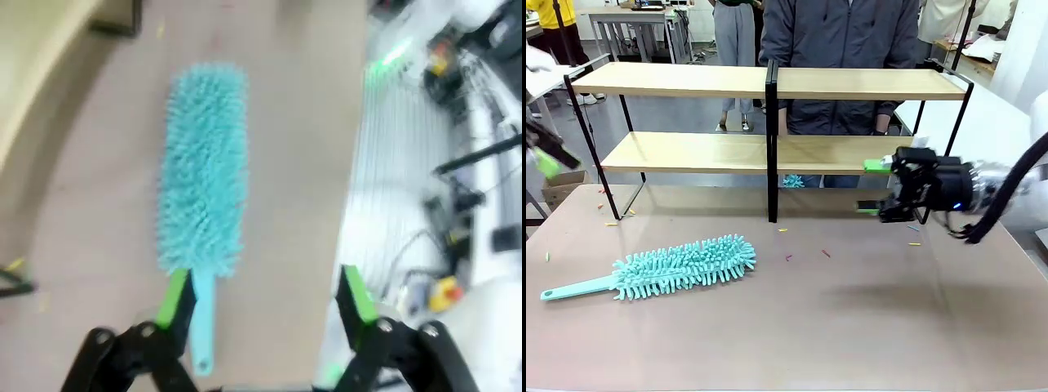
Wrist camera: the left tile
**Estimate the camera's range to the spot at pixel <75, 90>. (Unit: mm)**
Roughly 361 millimetres

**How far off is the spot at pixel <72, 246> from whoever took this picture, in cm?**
Roughly 33.0 centimetres

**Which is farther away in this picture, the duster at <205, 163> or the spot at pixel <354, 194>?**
The spot at pixel <354, 194>

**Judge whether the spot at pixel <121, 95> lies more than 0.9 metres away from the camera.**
Nope

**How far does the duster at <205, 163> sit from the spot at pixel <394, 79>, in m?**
Roughly 0.721 metres

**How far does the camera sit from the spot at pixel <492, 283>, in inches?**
Roughly 12.7 inches

